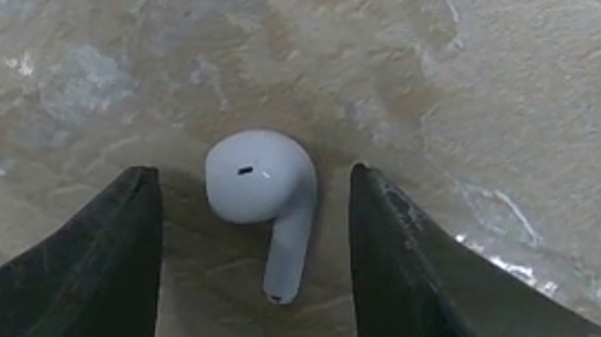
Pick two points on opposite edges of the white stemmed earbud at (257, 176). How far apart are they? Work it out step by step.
Actual size ≈ 2.5 cm
Opposite edges: (231, 135), (305, 254)
Size in the image = √((305 - 231)² + (254 - 135)²) = 140 px
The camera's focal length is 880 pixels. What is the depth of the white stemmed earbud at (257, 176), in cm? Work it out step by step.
Distance = focal length × actual size / size in the image = 880 × 2.5 / 140 = 15.7 cm
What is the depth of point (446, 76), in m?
0.147
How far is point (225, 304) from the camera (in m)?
0.157
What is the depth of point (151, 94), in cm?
15.1
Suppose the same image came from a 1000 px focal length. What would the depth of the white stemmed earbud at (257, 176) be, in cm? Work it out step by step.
Distance = focal length × actual size / size in the image = 1000 × 2.5 / 140 = 17.9 cm
